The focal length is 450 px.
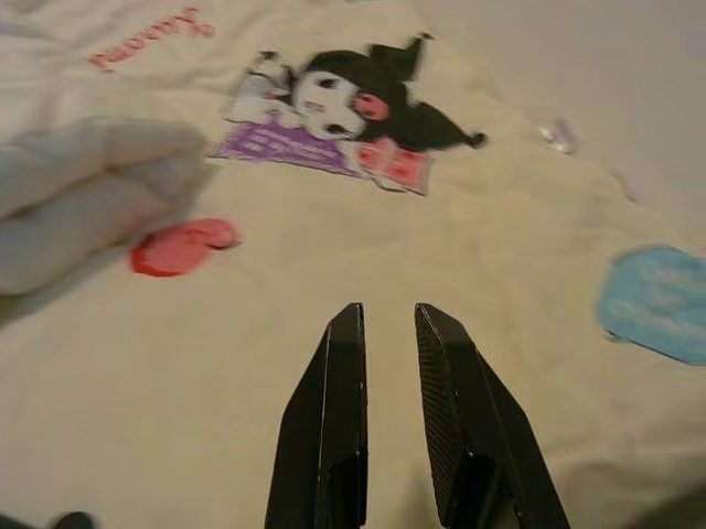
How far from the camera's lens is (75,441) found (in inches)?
7.92

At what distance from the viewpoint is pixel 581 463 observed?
0.728ft

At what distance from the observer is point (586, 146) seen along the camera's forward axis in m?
0.434

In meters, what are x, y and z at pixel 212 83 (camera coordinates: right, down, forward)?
(-0.152, -0.185, 0.448)

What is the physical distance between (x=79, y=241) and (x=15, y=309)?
51 mm

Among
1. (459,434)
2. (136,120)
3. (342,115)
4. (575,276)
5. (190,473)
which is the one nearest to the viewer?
(459,434)

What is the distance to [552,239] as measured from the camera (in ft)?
1.139

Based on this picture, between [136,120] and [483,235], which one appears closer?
[136,120]

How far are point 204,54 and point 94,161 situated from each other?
26.5 centimetres

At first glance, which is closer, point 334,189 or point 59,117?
point 59,117

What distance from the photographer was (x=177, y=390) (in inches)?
8.90

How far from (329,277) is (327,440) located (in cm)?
23.1

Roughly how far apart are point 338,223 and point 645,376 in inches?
8.72

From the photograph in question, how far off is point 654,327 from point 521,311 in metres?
0.085

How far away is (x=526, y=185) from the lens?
395 mm

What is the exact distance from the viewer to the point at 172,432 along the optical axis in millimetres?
209

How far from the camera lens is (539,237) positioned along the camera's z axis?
1.143ft

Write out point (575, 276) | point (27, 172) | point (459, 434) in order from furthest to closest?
point (575, 276)
point (27, 172)
point (459, 434)

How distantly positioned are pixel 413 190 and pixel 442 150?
0.070 m

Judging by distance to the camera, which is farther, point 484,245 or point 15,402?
point 484,245

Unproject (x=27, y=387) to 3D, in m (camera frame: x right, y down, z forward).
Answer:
(-0.165, 0.059, 0.218)

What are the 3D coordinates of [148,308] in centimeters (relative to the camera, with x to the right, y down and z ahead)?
(-12.7, 2.5, 26.4)

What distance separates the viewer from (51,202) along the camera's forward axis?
0.832 ft
